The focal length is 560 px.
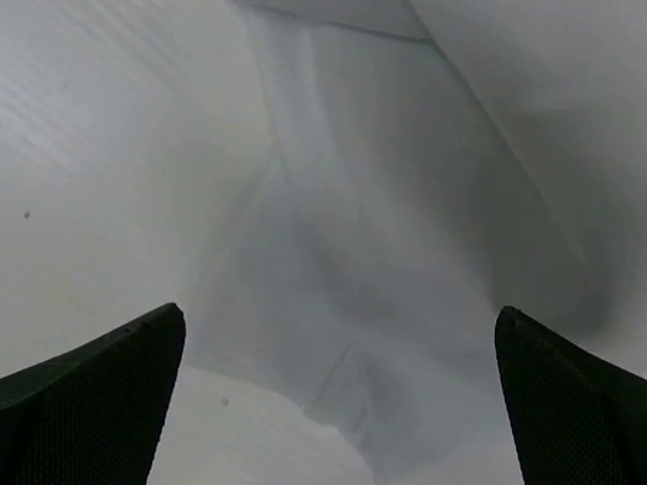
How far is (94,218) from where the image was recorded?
0.207m

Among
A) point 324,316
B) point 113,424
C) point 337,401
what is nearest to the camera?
point 113,424

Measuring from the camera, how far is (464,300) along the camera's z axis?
226 millimetres

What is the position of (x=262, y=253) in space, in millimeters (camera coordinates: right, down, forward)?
(-23, 4, 217)

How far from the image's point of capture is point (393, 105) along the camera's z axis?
19.4cm

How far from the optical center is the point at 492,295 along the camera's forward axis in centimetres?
22.7

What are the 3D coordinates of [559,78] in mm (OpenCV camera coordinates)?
(84, -58, 192)

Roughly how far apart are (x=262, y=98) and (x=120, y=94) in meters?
0.046

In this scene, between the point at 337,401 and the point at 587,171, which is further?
the point at 337,401

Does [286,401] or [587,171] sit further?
[286,401]

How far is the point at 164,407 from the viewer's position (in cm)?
13.5

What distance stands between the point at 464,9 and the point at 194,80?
92 mm

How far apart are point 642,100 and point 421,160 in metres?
0.084

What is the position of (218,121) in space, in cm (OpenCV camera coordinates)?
(-3.6, -4.1, 19.3)

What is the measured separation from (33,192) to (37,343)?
2.60 inches

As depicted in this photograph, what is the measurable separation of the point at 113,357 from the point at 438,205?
0.446 feet

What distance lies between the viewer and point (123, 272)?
0.217m

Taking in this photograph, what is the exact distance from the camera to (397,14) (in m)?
0.181

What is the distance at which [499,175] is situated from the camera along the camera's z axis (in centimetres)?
20.7

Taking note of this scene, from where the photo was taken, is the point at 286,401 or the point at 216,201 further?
the point at 286,401

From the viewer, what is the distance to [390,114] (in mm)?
195

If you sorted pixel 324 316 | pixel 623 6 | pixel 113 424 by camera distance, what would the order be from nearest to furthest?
pixel 113 424, pixel 623 6, pixel 324 316

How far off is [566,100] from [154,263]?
164mm
